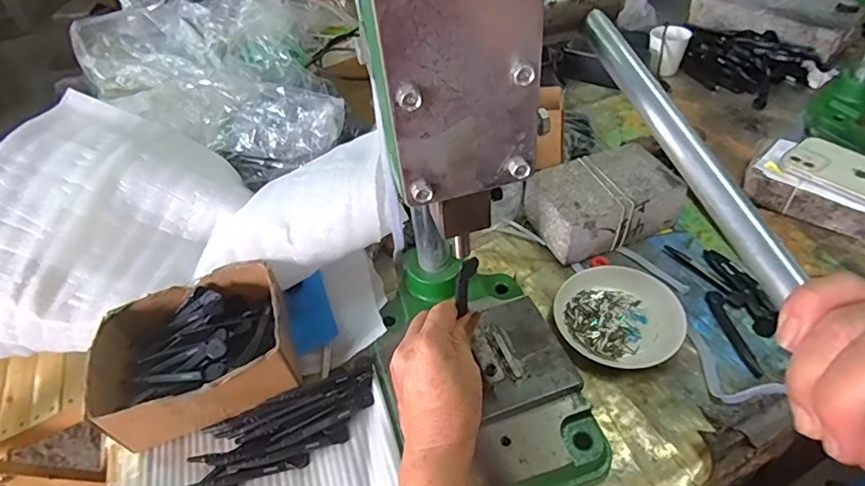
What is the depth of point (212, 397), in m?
0.448
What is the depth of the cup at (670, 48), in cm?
84.1
